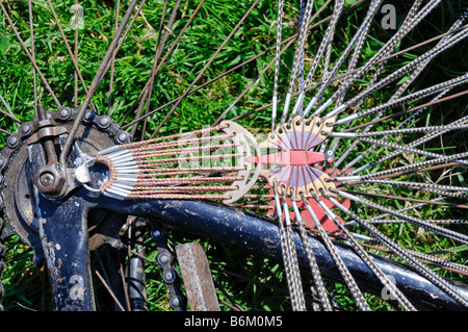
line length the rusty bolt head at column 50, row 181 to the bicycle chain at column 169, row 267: 0.08 m.
